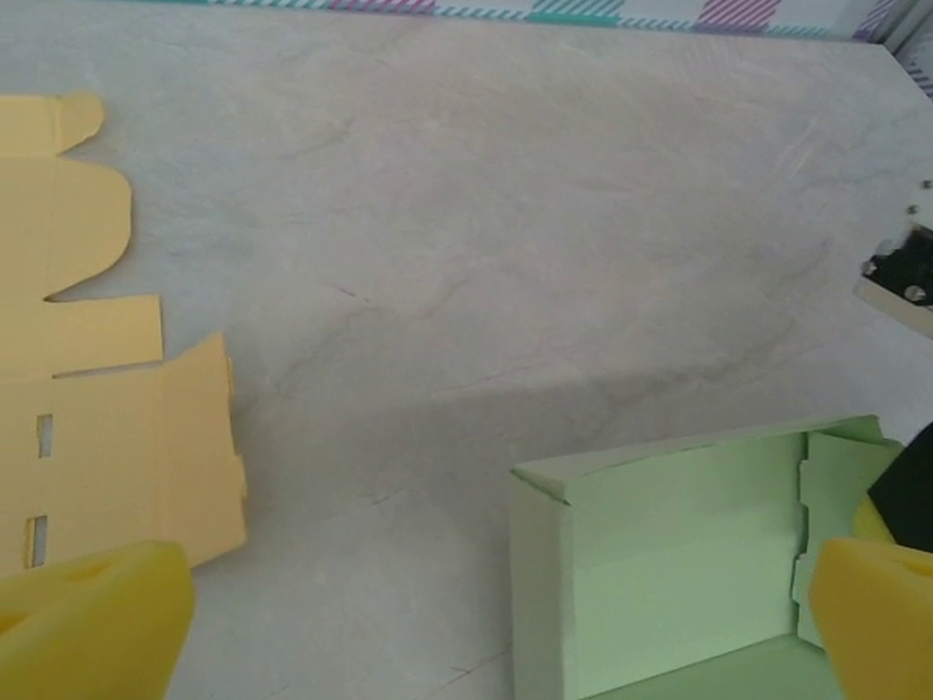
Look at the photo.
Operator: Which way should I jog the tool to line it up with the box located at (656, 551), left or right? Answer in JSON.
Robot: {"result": "right"}
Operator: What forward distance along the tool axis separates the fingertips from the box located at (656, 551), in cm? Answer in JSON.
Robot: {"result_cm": 12.3}
